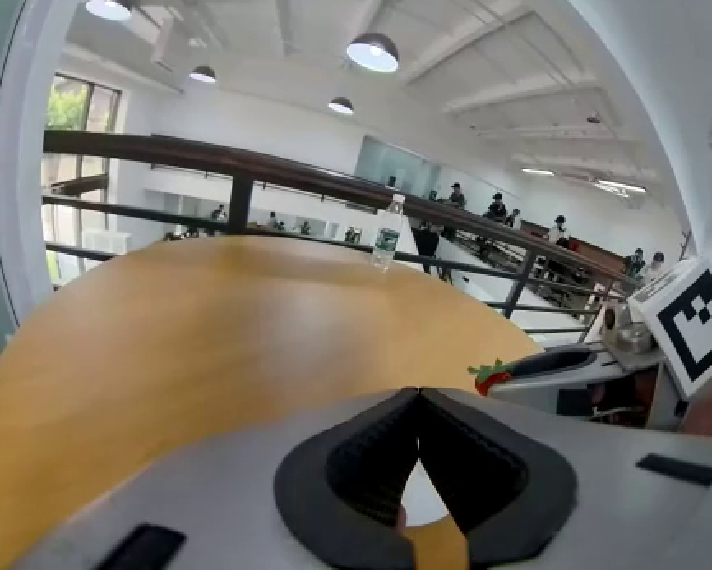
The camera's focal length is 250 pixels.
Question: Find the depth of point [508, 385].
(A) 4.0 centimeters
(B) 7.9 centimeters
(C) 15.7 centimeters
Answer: (C)

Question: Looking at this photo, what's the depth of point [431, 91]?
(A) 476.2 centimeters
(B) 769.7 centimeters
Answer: (A)

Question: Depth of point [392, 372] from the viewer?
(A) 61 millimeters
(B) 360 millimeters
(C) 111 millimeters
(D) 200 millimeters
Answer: (B)

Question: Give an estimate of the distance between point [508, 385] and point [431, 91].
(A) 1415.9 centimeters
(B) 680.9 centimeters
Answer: (B)

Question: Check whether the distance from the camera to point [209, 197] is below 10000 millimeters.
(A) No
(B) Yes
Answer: (B)

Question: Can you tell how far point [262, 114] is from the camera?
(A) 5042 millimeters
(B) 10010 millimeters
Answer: (A)

